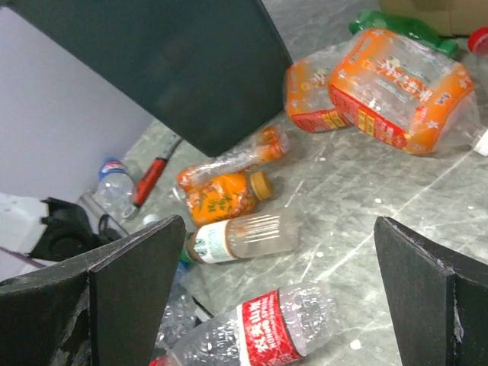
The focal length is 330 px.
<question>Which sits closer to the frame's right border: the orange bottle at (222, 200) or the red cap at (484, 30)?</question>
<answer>The red cap.</answer>
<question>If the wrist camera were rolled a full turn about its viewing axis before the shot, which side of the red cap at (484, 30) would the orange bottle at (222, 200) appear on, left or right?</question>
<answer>Left.</answer>
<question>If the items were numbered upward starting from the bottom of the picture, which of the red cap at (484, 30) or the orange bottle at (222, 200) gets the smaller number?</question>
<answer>The orange bottle.</answer>
